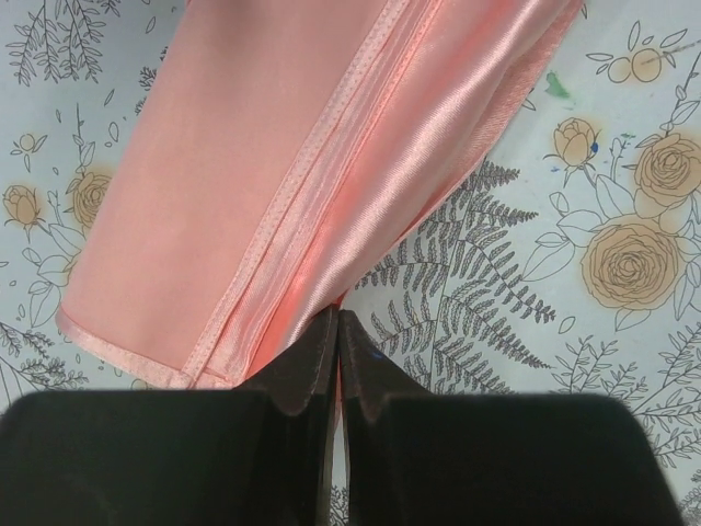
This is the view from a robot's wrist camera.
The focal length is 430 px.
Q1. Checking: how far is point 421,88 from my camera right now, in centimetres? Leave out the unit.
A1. 15.7

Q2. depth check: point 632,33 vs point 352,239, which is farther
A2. point 632,33

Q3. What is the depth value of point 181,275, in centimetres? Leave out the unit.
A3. 18.8

